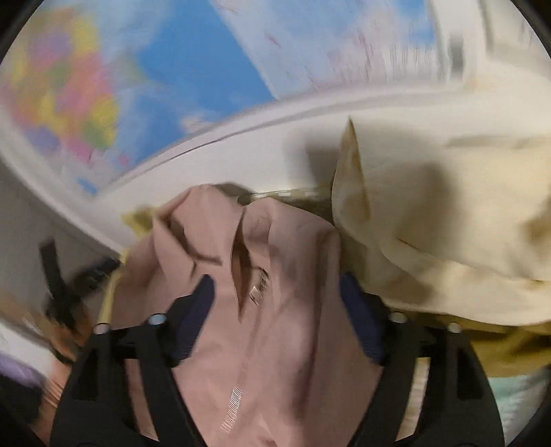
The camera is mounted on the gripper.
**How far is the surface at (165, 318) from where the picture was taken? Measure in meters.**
Roughly 0.075 m

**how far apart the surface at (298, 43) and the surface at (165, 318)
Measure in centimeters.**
Roughly 19.7 cm

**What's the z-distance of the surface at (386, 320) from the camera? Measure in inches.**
Roughly 2.8 in

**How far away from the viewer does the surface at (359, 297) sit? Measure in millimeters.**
Roughly 88 mm

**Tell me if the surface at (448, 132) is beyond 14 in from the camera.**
No

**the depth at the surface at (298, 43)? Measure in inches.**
Roughly 4.7 in

